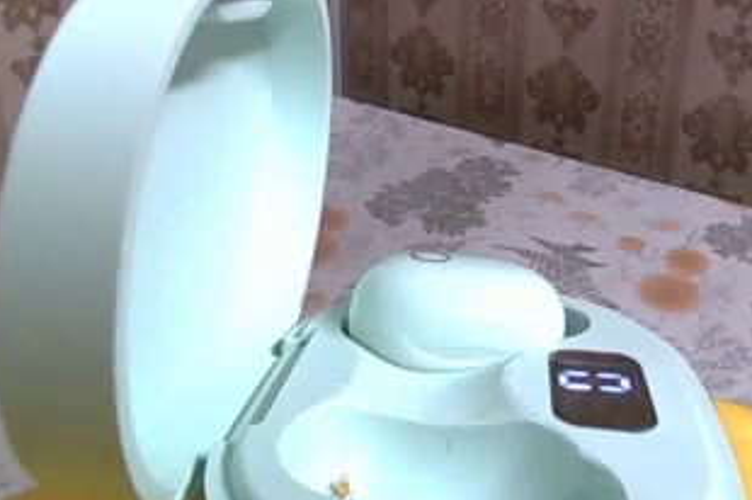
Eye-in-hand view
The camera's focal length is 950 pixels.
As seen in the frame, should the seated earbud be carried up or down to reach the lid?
up
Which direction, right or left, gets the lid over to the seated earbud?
right
